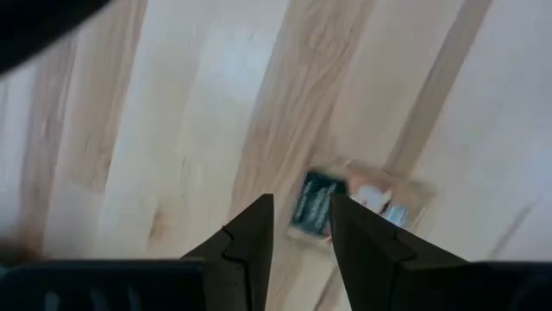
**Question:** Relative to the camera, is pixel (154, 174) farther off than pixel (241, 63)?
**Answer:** yes

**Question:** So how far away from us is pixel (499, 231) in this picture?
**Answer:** approx. 17.0cm

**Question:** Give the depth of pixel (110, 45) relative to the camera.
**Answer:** approx. 18.7cm

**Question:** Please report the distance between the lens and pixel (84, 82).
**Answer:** approx. 19.6cm

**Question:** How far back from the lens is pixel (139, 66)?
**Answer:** approx. 18.7cm

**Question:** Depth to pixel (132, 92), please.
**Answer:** approx. 19.1cm

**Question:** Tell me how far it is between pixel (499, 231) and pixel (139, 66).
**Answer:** approx. 25.4cm

